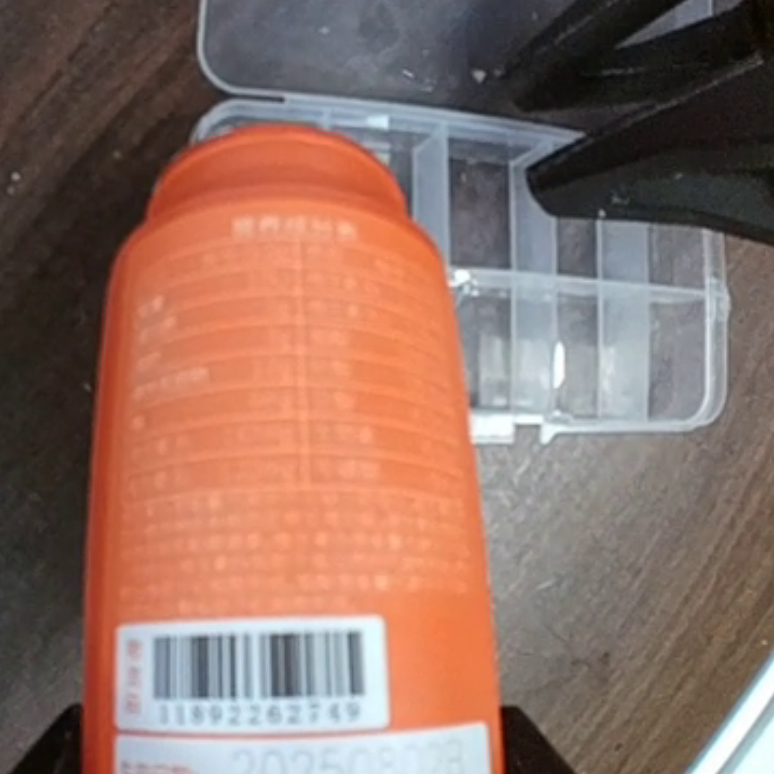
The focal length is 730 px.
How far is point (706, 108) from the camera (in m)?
0.101
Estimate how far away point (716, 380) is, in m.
0.173
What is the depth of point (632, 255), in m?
0.169
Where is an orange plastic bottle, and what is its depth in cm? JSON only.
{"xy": [292, 701], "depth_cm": 6.2}
